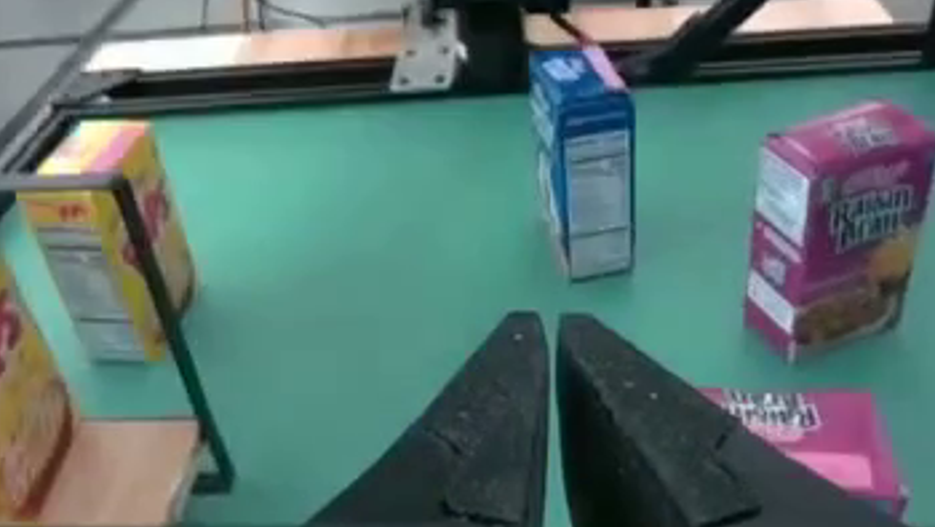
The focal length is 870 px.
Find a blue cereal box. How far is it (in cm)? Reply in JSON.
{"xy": [581, 97], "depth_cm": 46.1}
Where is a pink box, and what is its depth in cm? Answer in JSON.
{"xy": [818, 426], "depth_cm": 27.0}
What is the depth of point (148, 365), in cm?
49.5
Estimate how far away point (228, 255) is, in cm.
57.3
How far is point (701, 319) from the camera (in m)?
0.49
